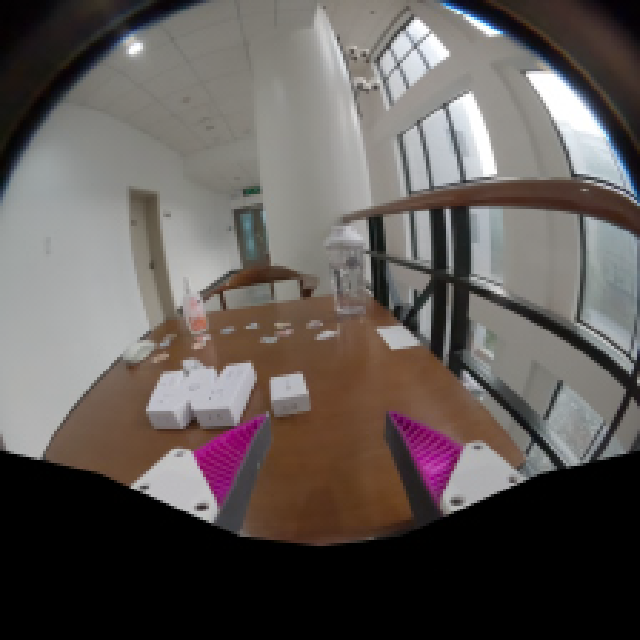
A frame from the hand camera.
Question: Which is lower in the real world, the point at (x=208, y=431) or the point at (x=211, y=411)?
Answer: point at (x=208, y=431)

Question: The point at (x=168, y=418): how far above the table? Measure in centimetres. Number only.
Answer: 2.1

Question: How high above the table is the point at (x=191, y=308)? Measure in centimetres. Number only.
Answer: 7.3

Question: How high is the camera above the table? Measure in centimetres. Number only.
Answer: 20.7

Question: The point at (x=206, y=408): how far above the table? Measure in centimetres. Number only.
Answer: 3.3

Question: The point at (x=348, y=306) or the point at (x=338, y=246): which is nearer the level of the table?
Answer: point at (x=348, y=306)

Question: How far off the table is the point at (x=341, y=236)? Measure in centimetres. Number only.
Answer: 18.9

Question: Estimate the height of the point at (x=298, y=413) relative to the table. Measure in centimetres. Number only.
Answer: 0.0

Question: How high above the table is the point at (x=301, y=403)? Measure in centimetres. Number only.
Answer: 1.6

